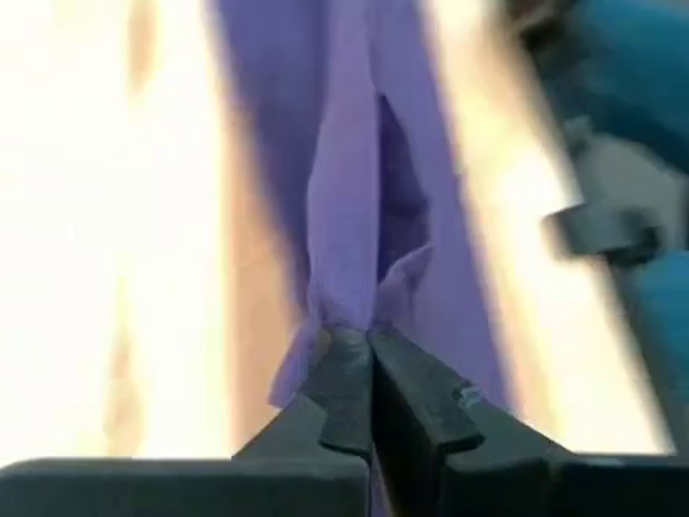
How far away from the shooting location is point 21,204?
0.733ft

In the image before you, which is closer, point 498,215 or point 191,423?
point 191,423

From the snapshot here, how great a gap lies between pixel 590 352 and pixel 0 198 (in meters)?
0.28

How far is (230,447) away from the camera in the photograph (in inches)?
7.91

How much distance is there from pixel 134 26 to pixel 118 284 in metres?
0.16

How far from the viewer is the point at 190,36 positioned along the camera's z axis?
290mm

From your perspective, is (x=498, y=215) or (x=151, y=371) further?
(x=498, y=215)

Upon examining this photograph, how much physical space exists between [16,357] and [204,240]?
0.09 m

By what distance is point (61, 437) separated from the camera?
0.617 ft

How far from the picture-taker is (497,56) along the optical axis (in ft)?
1.11

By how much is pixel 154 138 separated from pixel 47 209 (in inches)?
2.42

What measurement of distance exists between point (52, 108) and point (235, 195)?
0.333 feet

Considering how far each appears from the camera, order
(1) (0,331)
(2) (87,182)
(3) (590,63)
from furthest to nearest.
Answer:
(3) (590,63) → (2) (87,182) → (1) (0,331)

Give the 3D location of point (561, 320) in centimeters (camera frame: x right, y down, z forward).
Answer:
(10.6, 3.1, 26.2)

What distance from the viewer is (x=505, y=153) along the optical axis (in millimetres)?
304

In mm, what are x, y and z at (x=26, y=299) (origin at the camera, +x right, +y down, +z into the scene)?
(-132, 17, 206)

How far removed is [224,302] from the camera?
8.91 inches

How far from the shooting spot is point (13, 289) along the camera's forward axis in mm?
207

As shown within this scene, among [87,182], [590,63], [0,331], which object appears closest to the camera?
[0,331]

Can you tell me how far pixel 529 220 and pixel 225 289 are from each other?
0.543 ft

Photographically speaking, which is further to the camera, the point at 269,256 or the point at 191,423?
the point at 269,256

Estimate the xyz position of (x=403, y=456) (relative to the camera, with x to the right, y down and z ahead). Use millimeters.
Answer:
(8, 28, 74)

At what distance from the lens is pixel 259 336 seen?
0.22 meters
